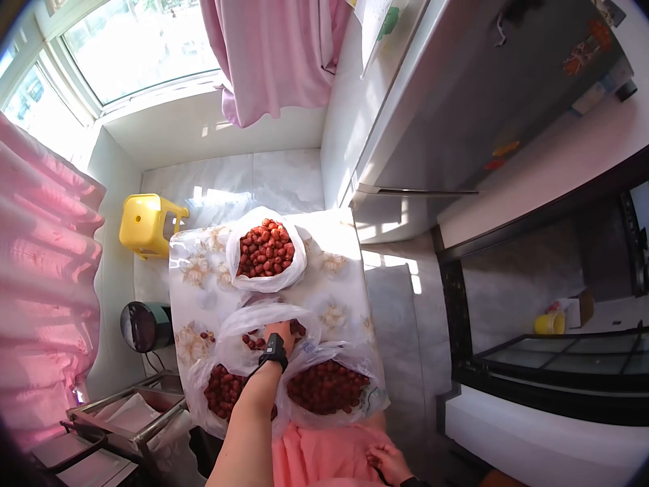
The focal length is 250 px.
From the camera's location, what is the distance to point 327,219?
0.76 metres

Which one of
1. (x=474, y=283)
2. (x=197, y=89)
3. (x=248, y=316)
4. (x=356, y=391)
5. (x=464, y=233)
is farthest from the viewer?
(x=474, y=283)

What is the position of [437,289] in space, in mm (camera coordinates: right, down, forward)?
(626, 258, 1260)

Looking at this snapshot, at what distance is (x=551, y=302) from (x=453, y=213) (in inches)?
51.85

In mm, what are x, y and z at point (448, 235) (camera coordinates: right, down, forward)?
(650, -39, 1185)

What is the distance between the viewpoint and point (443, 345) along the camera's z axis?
119.8 centimetres

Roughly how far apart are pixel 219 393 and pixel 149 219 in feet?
2.66

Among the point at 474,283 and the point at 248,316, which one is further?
the point at 474,283

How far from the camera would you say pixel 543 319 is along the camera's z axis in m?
1.20

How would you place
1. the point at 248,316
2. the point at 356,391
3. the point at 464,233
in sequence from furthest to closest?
the point at 464,233, the point at 356,391, the point at 248,316

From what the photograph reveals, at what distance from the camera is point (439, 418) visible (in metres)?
1.06

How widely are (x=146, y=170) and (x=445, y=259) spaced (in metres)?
1.91

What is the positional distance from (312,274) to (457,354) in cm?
109.1

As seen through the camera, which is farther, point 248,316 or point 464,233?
point 464,233

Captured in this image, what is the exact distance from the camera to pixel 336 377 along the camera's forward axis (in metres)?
0.60

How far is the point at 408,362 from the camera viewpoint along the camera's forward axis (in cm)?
116.5

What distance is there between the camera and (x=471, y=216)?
3.238 ft

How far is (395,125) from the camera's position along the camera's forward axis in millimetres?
1180

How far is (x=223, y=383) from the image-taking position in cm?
57.3

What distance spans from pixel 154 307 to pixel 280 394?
76.2cm

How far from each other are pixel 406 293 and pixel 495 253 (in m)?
0.71

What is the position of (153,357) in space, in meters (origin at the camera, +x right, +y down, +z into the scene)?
(-0.953, 0.628, 1.022)

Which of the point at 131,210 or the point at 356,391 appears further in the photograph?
the point at 131,210
